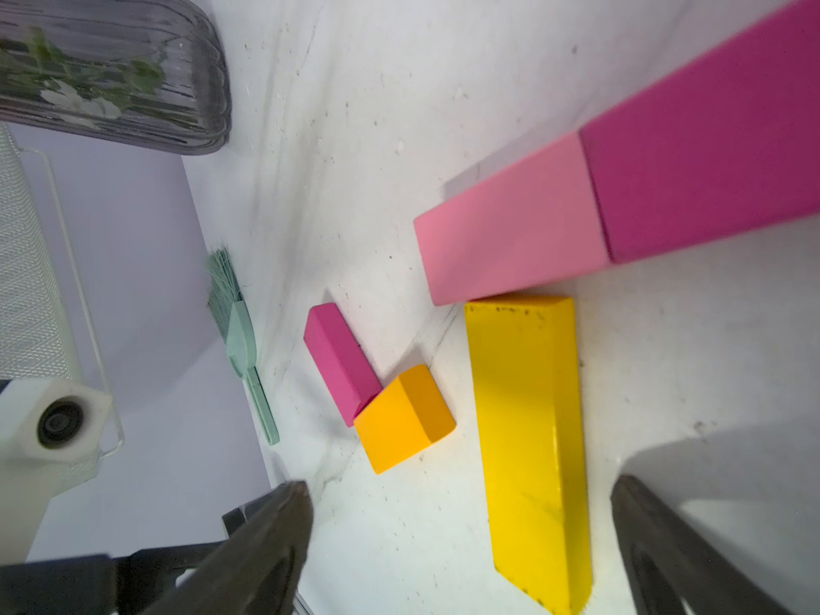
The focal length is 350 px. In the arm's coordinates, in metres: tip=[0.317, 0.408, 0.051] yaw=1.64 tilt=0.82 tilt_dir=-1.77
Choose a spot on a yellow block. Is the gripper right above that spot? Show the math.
Yellow block: at (527, 436)
Spot straight below the gripper: (504, 464)
Gap right in the image ≈ 0.008 m
Gap up in the image ≈ 0.013 m
Image right, in the arm's axes = (cos(yaw), sin(yaw)) = (cos(1.64), sin(1.64)) = (-0.069, 0.998)
Image up, in the arm's axes = (-sin(yaw), cos(yaw)) = (-0.998, -0.069)
Move = gap right · image right + gap up · image up = 0.008 · (-0.069, 0.998) + 0.013 · (-0.998, -0.069) = (-0.014, 0.007) m
New position = tip + move = (0.317, 0.408) + (-0.014, 0.007) = (0.303, 0.415) m
Distance to move = √((-0.014)² + 0.007²) = 0.016 m
Lined up (within 0.02 m)? 0.016 < 0.02, so yes
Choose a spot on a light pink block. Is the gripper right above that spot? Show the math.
Light pink block: at (511, 229)
Spot straight below the gripper: (504, 464)
Gap right in the image ≈ 0.001 m
Gap up in the image ≈ 0.067 m
Image right, in the arm's axes = (cos(yaw), sin(yaw)) = (cos(1.64), sin(1.64)) = (-0.069, 0.998)
Image up, in the arm's axes = (-sin(yaw), cos(yaw)) = (-0.998, -0.069)
Move = gap right · image right + gap up · image up = 0.001 · (-0.069, 0.998) + 0.067 · (-0.998, -0.069) = (-0.067, -0.004) m
New position = tip + move = (0.317, 0.408) + (-0.067, -0.004) = (0.250, 0.404) m
Distance to move = √((-0.067)² + (-0.004)²) = 0.067 m
Lined up (within 0.02 m)? 0.067 ≥ 0.02, so no
